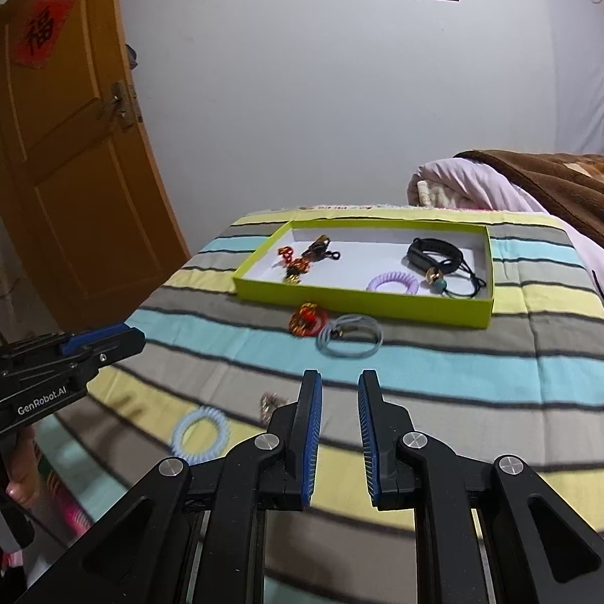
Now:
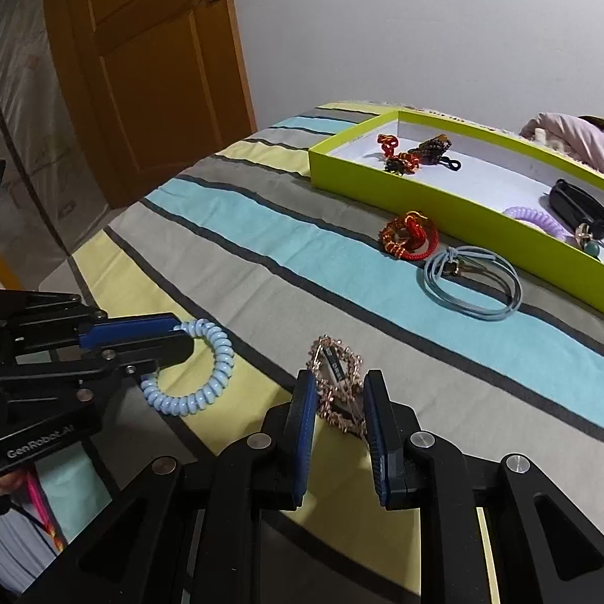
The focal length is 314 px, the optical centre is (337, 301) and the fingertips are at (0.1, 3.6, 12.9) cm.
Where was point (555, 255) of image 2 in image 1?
[403, 304]
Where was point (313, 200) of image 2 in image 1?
[242, 311]
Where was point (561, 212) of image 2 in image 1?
[418, 263]
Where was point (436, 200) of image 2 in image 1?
[319, 293]
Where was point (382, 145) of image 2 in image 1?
[282, 255]
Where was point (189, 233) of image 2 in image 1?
[165, 351]
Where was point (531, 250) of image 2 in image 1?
[387, 305]
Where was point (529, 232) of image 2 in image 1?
[382, 295]
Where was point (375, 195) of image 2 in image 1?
[281, 298]
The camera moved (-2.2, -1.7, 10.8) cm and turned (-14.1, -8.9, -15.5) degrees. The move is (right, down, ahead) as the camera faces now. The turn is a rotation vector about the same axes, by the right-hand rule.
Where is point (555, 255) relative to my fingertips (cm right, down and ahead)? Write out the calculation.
Match in image 1: (403, 304)
Lens distortion: too large to triangulate
Depth ≈ 14.7 cm
Right of the camera ≈ 12.5 cm
Down from the camera ≈ -2.7 cm
Offset = (right, down, depth) - fingertips = (12.5, -2.7, 14.7) - (0.1, 3.6, 12.9) = (12.4, -6.3, 1.8) cm
Between the fingers? no
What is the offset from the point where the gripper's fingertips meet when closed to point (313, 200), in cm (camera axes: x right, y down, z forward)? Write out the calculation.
Match in image 1: (242, 311)
Lens distortion: too large to triangulate
Depth ≈ 23.2 cm
Right of the camera ≈ -1.9 cm
Down from the camera ≈ -7.8 cm
Offset = (right, down, depth) - fingertips = (-1.9, -7.8, 23.2) - (0.1, 3.6, 12.9) = (-2.0, -11.4, 10.3) cm
Between the fingers? no
